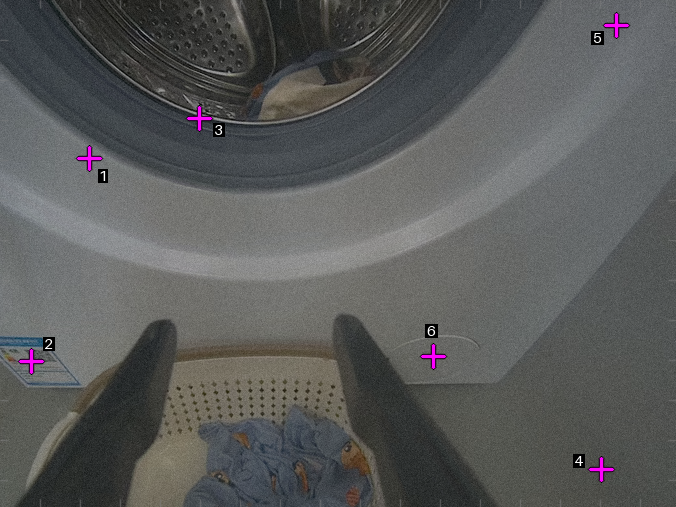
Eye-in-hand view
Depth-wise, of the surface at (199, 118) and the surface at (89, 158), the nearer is the surface at (89, 158).
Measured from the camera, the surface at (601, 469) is 46.8 centimetres away.
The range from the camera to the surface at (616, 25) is 24.6 centimetres.
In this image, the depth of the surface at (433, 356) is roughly 45.2 centimetres.
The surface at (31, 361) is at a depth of 37.3 centimetres.
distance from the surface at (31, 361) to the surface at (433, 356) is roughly 43.6 centimetres
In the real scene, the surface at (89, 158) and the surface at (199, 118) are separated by 9.1 centimetres, point to point.
